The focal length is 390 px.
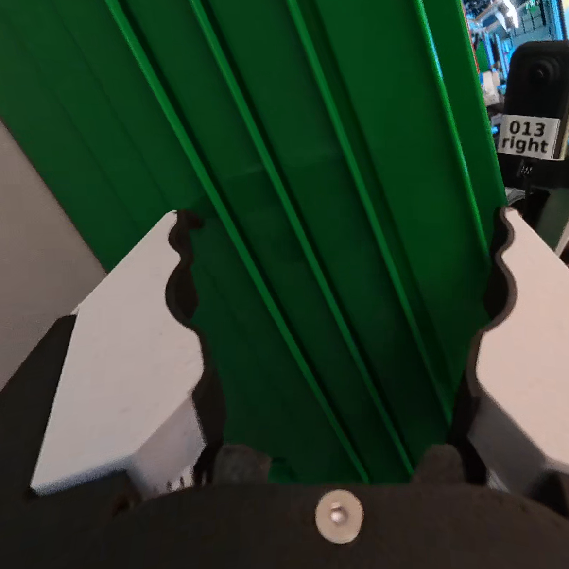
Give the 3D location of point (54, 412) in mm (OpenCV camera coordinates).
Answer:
(-37, 20, 75)

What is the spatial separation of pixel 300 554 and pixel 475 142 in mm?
152

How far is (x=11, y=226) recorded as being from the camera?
186 millimetres

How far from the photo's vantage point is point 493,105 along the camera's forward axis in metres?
1.73

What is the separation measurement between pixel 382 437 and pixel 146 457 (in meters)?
0.12

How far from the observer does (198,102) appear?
0.427 feet

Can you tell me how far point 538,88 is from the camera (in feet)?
0.75

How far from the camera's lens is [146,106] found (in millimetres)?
140

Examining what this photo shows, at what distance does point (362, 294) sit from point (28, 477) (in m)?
0.10

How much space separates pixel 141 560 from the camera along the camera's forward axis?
52mm

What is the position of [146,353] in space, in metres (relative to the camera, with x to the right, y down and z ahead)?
(-0.025, 0.012, 0.082)

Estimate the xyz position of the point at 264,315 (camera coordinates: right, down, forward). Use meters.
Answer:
(-0.006, 0.011, 0.167)

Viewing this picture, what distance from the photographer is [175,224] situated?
122 mm

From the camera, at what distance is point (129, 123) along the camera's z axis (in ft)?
0.49

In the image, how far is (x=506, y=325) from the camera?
77 millimetres
